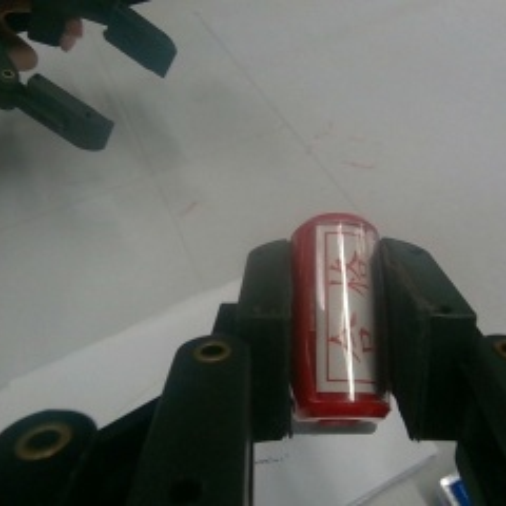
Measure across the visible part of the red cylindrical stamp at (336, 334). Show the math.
Physical size: about 4.4 cm
Edge pixels: (330, 216), (342, 422)
Apparent size = sqrt((342 - 330)^2 + (422 - 216)^2) = 206 px
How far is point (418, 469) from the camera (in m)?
0.164
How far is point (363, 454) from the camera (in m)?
0.168
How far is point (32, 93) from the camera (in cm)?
20.7
